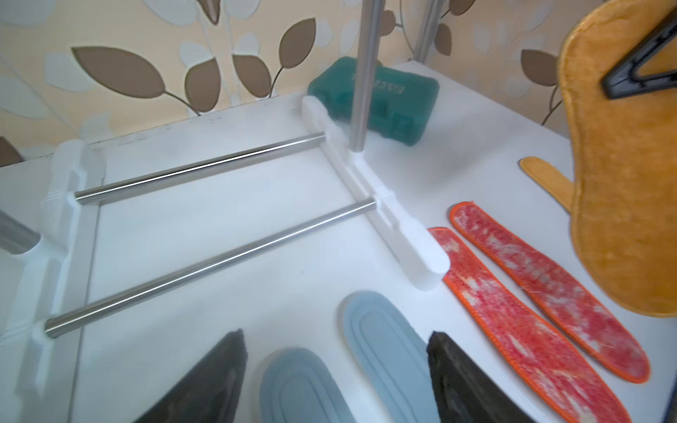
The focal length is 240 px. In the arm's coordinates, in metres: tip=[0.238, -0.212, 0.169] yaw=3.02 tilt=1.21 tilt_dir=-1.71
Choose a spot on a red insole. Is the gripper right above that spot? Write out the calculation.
Red insole: pixel (537, 350)
Where the gripper would land: (326, 397)
Gap right in the image ≈ 0.218 m
Gap up in the image ≈ 0.039 m
Image right, in the arm's axes = (cos(yaw), sin(yaw)) = (cos(3.02), sin(3.02)) = (-0.993, 0.121)
Image up, in the arm's axes = (-sin(yaw), cos(yaw)) = (-0.121, -0.993)
Move = gap right × image right + gap up × image up = 0.218 × (-0.993, 0.121) + 0.039 × (-0.121, -0.993) = (-0.221, -0.012) m
New position = tip + move = (0.238, -0.212) + (-0.221, -0.012) = (0.017, -0.224) m
Length of the move = √((-0.221)² + (-0.012)²) = 0.221 m
Lined up (within 0.02 m)? 0.221 ≥ 0.02, so no
